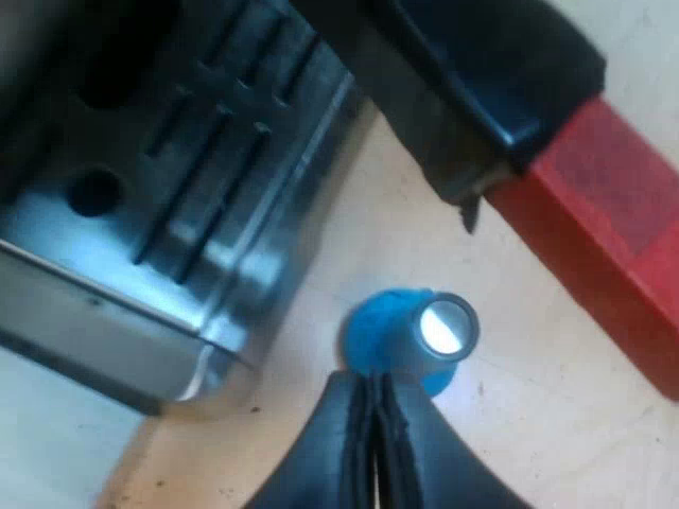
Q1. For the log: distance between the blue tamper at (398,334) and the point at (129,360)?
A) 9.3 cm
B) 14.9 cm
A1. A

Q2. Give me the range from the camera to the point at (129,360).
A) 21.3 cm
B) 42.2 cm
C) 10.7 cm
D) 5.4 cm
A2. A

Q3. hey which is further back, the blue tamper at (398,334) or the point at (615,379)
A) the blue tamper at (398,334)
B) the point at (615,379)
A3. B

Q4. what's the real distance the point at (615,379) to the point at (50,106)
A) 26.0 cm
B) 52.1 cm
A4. A

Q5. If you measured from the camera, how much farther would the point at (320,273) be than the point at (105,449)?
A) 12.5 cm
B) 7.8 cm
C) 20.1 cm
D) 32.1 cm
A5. B

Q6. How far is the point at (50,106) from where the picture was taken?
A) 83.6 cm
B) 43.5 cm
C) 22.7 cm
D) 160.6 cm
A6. C

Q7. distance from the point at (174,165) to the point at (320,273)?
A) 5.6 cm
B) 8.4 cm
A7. B

